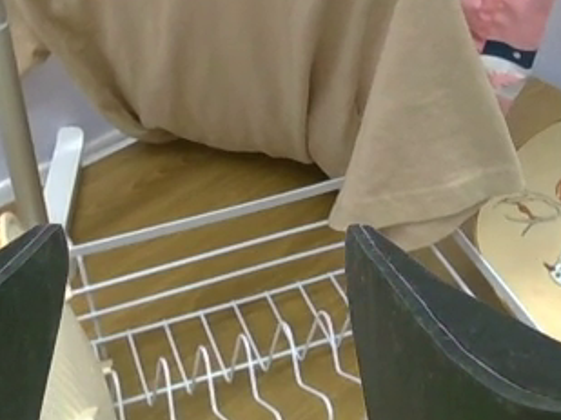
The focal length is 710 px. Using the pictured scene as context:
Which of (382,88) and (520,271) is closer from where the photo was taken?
(382,88)

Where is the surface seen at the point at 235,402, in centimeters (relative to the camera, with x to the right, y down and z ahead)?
(-3.6, 14.6, 55.6)

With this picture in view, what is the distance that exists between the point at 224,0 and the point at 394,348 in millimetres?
439

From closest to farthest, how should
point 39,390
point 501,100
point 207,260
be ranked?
point 39,390 < point 501,100 < point 207,260

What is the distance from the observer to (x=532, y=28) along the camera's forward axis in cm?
40.2

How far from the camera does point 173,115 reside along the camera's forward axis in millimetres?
672

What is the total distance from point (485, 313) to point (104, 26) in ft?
1.88

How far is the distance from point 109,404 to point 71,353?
62 mm

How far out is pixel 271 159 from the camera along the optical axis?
771 mm

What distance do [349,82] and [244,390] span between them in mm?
249

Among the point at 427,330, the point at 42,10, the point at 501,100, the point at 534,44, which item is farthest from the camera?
the point at 42,10

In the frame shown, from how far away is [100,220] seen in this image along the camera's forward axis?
0.70 metres

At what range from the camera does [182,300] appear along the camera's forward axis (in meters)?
0.62

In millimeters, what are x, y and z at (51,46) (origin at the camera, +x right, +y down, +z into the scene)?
(-206, -147, 618)

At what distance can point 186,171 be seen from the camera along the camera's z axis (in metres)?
0.75

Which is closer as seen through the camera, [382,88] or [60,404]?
[60,404]

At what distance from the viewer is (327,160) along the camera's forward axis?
60.8 centimetres

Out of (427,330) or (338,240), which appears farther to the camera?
(338,240)

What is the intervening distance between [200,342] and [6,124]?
235 millimetres

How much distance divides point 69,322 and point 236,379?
0.20m

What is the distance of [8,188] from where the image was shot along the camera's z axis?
73.0 centimetres

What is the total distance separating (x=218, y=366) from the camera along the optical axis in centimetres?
57.7

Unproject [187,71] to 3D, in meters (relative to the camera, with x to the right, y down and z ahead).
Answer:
(-0.080, -0.119, 0.604)
